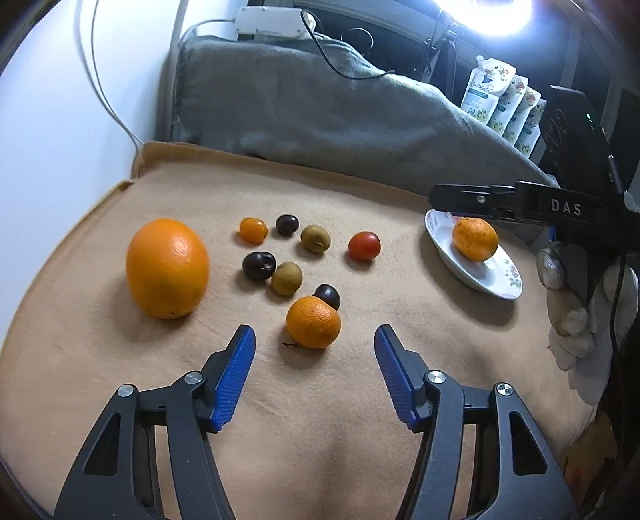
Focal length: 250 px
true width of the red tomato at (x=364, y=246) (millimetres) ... 34
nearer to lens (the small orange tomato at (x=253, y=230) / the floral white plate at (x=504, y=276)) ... small orange tomato
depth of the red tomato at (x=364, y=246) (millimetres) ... 238
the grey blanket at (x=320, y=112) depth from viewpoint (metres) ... 0.283
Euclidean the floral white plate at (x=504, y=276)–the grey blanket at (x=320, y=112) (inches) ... 13.9
